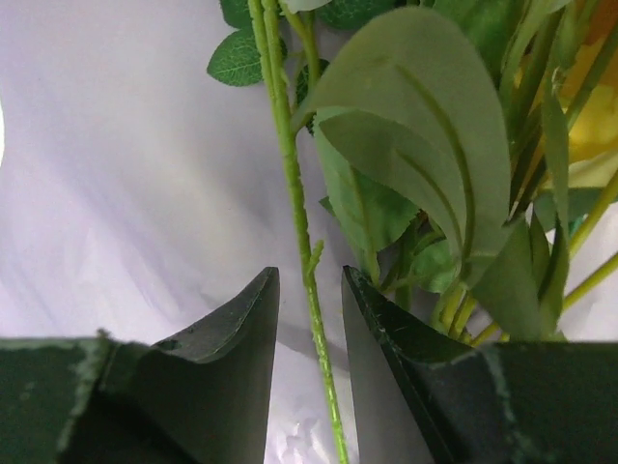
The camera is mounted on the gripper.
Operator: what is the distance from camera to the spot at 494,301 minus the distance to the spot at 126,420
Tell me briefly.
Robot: The spot at 494,301 is 0.042 metres farther back.
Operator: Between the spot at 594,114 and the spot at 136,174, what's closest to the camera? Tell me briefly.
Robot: Closer: the spot at 594,114
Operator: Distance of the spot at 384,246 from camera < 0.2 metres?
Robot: yes
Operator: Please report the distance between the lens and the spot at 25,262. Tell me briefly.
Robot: Somewhere near 0.268 metres.
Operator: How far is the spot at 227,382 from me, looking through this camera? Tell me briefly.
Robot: Roughly 0.061 metres.
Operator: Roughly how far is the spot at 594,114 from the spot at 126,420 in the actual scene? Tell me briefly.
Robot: The distance is about 0.090 metres.
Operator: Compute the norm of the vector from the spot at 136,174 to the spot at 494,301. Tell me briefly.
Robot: Close to 0.181 metres.
